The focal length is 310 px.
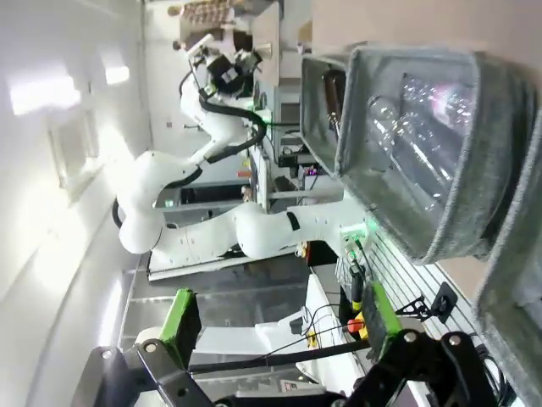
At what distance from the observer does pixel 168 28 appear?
4.67 meters

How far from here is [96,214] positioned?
3.05 meters

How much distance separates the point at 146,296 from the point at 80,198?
1423mm

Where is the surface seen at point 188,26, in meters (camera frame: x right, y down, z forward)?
(-1.273, -2.799, 4.003)

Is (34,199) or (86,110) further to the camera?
(86,110)

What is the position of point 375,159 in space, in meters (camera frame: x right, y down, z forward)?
(0.181, -0.087, 0.509)

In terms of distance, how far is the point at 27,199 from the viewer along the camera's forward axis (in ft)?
5.97

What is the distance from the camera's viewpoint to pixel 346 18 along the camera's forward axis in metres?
0.59

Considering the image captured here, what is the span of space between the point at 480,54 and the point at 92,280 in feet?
11.21

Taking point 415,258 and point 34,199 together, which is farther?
point 34,199

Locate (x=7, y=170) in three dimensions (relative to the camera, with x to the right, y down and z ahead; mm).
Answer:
(-1869, -275, 1574)

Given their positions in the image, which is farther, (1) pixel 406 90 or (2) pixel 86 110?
(2) pixel 86 110

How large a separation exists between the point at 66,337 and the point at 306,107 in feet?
8.75

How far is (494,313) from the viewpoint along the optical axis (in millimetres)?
227

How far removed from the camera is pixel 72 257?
2.44 m

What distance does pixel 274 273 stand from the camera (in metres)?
3.74

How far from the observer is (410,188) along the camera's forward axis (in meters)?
0.44

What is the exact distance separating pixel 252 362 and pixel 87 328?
107.29 inches

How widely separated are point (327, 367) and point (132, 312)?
291.3cm

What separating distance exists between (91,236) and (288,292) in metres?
2.29

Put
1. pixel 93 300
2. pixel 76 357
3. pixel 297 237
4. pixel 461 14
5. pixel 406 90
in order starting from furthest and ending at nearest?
1. pixel 93 300
2. pixel 76 357
3. pixel 297 237
4. pixel 406 90
5. pixel 461 14

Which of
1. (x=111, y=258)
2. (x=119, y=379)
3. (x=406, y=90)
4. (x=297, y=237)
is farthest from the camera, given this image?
(x=111, y=258)

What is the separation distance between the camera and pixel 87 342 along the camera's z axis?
7.923 feet
